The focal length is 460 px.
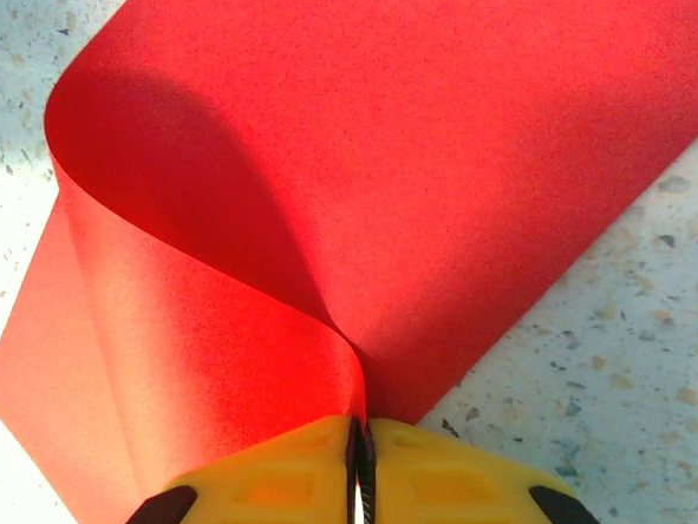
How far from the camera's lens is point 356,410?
0.091 m

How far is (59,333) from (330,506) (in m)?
0.098

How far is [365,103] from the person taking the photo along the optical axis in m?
0.081

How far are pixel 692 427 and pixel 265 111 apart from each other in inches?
3.57

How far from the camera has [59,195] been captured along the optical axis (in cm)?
11.3

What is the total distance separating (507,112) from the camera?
73mm

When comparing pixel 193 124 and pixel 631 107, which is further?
pixel 193 124

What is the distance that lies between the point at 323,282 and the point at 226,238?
0.076ft

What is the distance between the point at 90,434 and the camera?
12.4cm

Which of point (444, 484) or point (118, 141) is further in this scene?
point (118, 141)

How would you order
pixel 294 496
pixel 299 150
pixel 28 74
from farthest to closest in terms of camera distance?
pixel 28 74 > pixel 299 150 > pixel 294 496

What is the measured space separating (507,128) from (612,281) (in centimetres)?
2.9

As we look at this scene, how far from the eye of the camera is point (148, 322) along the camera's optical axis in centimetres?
10.7

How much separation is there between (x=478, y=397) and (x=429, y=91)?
0.054 m

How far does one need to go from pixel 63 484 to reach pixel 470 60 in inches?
5.98

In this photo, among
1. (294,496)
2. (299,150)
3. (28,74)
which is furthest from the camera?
(28,74)

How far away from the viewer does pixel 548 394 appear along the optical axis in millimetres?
79

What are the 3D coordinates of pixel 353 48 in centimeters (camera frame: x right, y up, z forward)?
(0.1, 3.7, 8.0)

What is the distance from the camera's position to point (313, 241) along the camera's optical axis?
0.292 feet

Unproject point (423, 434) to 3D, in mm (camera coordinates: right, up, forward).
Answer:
(13, -30, 78)

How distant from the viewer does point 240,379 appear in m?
0.100

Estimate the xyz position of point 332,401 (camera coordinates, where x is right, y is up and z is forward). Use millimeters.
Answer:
(-3, -28, 94)

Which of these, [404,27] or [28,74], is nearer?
[404,27]
